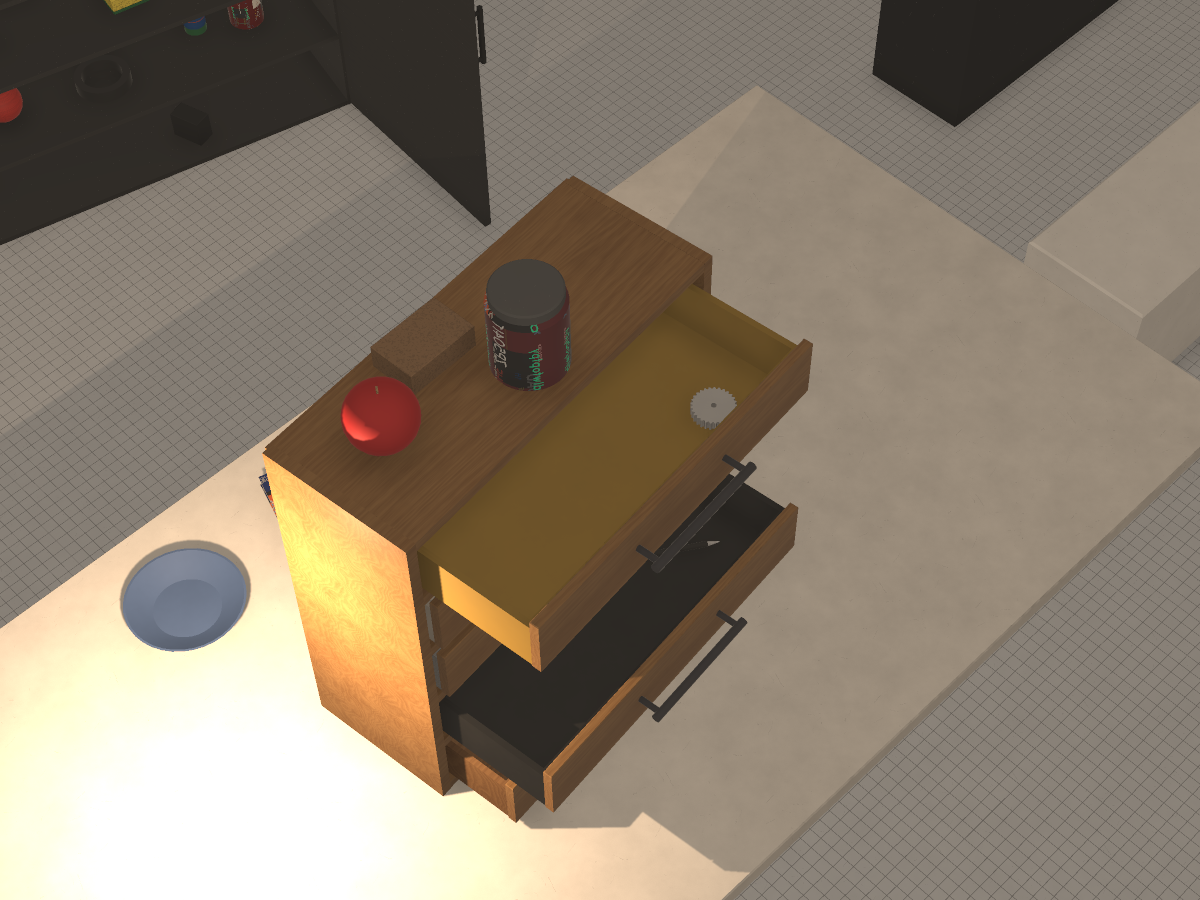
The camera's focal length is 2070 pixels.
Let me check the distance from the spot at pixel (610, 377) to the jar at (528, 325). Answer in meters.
0.24
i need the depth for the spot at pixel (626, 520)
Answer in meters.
2.13
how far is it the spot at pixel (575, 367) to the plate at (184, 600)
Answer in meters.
0.73
